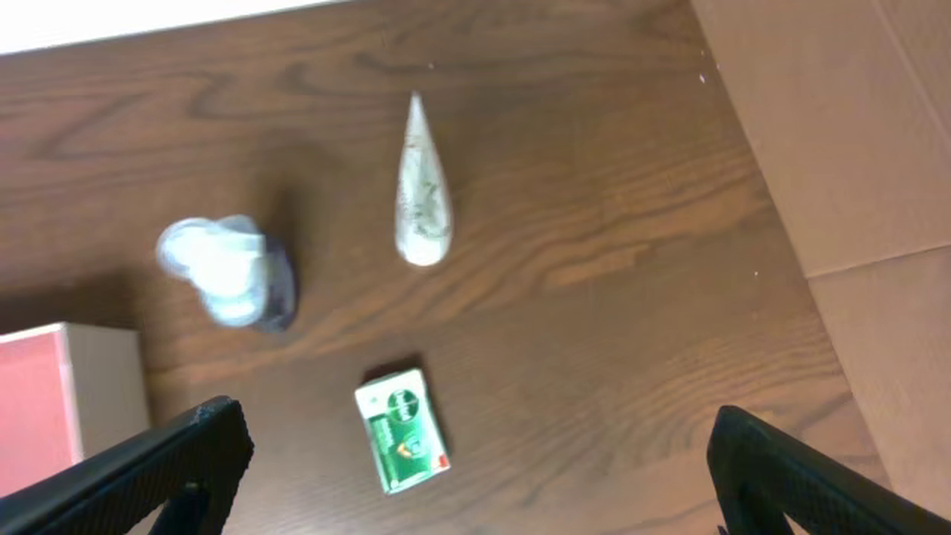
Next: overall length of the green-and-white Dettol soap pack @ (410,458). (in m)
0.088
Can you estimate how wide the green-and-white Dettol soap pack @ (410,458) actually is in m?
0.055
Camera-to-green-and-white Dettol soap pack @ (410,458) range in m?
0.394
